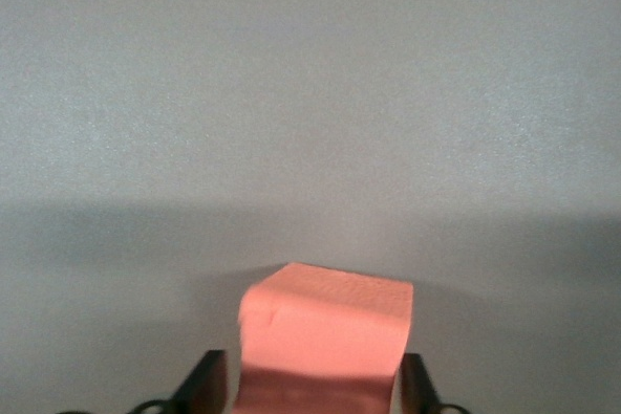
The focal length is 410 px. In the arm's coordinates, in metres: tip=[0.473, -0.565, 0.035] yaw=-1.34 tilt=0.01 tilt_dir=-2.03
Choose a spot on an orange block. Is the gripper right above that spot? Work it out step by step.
Orange block: at (321, 376)
Where the gripper would land: (313, 382)
Error right in the image ≈ 0.004 m
Error up in the image ≈ 0.013 m
Image right, in the arm's axes = (cos(yaw), sin(yaw)) = (cos(-1.34), sin(-1.34)) = (0.229, -0.973)
Image up, in the arm's axes = (-sin(yaw), cos(yaw)) = (0.973, 0.229)
Move = error right × image right + error up × image up = 0.004 × (0.229, -0.973) + 0.013 × (0.973, 0.229) = (0.014, -0.001) m
Goal = tip + move = (0.473, -0.565) + (0.014, -0.001) = (0.487, -0.566) m
Length of the move = √(0.014² + (-0.001)²) = 0.014 m
Lined up (within 0.02 m)? 0.014 < 0.02, so yes
